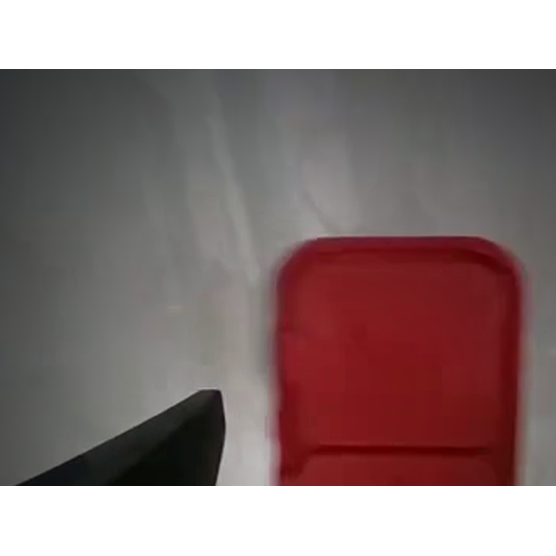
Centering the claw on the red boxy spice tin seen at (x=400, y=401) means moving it 0.0 centimetres right and 0.4 centimetres up.
